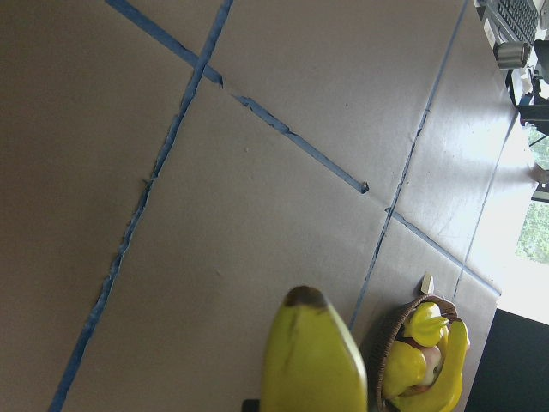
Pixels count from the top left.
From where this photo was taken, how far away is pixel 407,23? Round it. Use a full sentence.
Judging by eye, pixel 407,23 is 55 centimeters from the camera.
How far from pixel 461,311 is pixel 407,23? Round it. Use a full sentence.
From pixel 407,23 to pixel 461,311 it is 70 centimeters.
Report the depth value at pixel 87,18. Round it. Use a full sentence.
The distance between the lens and pixel 87,18 is 27 centimeters.
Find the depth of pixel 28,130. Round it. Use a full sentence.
Relative to the camera, pixel 28,130 sits at a depth of 26 centimeters.
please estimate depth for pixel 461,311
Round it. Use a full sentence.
The estimated depth of pixel 461,311 from the camera is 96 centimeters.
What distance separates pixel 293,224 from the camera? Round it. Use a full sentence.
The depth of pixel 293,224 is 47 centimeters.
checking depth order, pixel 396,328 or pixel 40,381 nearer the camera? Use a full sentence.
Between pixel 396,328 and pixel 40,381, the one that comes first in depth is pixel 40,381.
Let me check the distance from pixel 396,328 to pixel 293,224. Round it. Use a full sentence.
A string stretched from pixel 396,328 to pixel 293,224 would measure 28 centimeters.
